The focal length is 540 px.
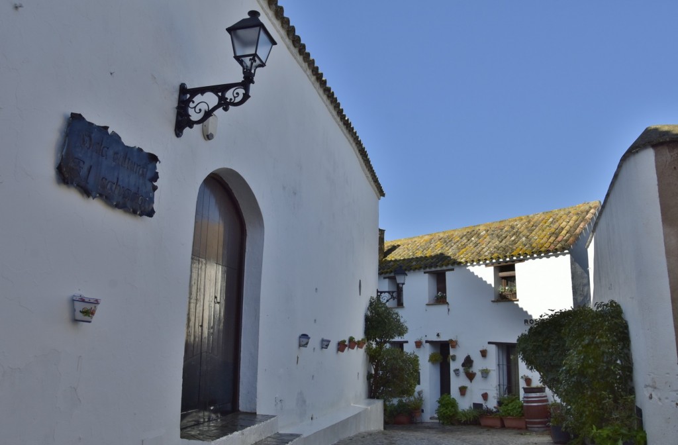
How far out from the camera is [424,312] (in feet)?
60.2

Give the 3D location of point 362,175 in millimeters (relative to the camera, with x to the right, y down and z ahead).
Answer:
(536, -1065, 12367)

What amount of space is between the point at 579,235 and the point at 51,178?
49.7 ft

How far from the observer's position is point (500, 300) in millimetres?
16469

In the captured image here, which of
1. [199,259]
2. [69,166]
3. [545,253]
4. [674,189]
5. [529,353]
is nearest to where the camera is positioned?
[69,166]

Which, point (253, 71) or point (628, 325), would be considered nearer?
point (253, 71)

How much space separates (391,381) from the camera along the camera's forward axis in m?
12.2

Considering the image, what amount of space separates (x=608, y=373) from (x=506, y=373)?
9354 mm

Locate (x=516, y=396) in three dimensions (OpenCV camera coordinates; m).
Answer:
(5.00, 4.91, 15.27)

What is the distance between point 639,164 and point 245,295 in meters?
5.05

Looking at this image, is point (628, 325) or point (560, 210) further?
point (560, 210)

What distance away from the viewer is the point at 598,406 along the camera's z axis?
7211 millimetres

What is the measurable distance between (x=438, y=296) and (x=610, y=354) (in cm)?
1108

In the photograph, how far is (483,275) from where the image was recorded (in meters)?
17.0

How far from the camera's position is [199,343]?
5250mm

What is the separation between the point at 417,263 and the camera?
18.8 m

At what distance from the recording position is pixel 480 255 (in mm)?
17312

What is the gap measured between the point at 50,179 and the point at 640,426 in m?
6.93

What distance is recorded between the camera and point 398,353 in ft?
39.5

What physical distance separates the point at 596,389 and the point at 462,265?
1031 cm

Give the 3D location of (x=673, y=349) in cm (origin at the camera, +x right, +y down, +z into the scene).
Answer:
(378, 144, 613)

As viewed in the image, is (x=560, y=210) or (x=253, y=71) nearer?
(x=253, y=71)

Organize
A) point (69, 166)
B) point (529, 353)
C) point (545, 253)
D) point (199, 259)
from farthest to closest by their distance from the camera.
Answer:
point (545, 253), point (529, 353), point (199, 259), point (69, 166)
